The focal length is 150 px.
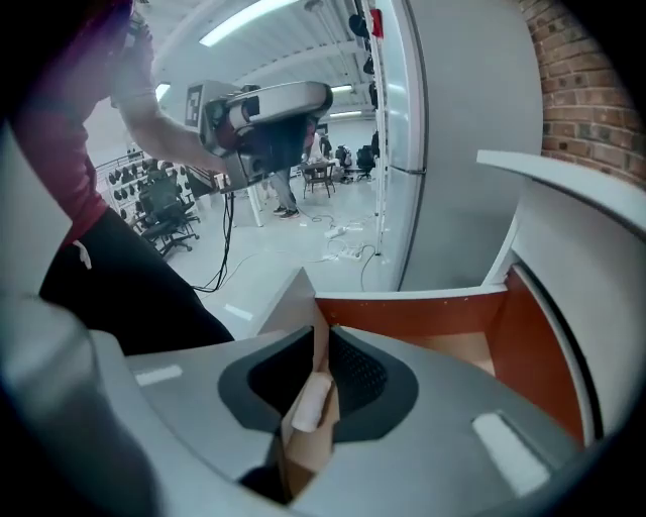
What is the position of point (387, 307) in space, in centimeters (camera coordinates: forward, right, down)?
(19.0, 8.7, 7.1)

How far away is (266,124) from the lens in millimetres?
125

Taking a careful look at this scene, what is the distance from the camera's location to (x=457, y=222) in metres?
0.424

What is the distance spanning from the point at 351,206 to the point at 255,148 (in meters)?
2.187

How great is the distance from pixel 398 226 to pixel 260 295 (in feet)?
3.094

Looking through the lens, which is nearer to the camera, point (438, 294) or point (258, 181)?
point (438, 294)

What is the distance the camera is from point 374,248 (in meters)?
1.253

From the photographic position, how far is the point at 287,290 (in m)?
0.177

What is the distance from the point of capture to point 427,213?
0.444m

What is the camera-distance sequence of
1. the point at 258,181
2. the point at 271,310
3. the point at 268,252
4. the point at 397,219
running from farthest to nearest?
1. the point at 268,252
2. the point at 397,219
3. the point at 258,181
4. the point at 271,310

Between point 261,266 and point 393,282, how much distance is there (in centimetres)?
105.1

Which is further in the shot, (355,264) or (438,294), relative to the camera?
(355,264)

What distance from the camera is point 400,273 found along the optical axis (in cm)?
61.3

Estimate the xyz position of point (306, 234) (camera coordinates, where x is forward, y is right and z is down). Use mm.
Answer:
(1633, -175, -213)

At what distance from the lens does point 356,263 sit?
1146 mm

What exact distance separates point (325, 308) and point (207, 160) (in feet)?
0.926

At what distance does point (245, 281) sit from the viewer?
1.138m
